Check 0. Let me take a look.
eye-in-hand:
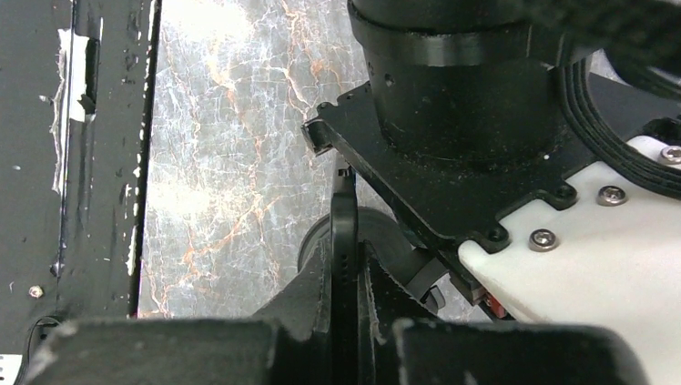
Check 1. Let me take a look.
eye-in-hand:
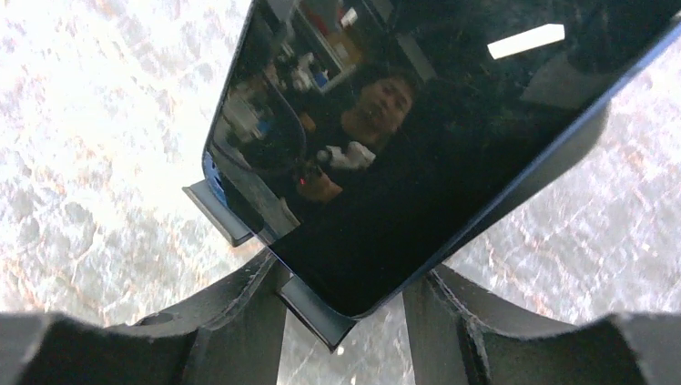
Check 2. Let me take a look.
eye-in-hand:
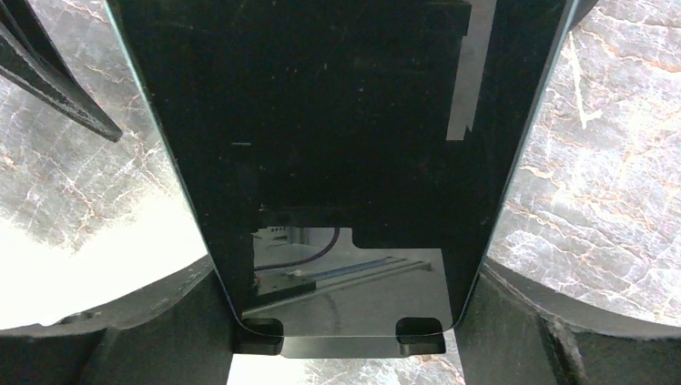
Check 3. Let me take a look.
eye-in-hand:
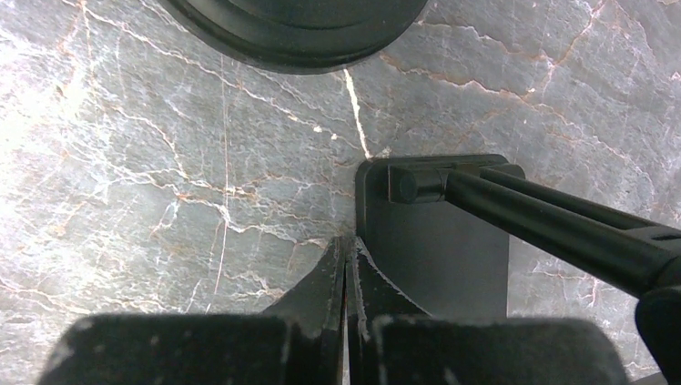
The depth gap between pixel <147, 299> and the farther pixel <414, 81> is 1.0 inches.
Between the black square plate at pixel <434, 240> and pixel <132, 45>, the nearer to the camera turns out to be pixel <132, 45>.
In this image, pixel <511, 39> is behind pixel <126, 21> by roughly 1.9 inches.
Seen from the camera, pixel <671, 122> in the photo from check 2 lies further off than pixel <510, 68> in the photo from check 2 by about 5.2 inches.
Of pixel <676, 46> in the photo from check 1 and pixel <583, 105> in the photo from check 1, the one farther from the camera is pixel <676, 46> in the photo from check 1.
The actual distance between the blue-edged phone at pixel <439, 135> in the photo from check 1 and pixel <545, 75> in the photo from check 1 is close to 0.8 inches.
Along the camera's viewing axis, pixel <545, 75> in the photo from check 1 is 2.5 inches out.
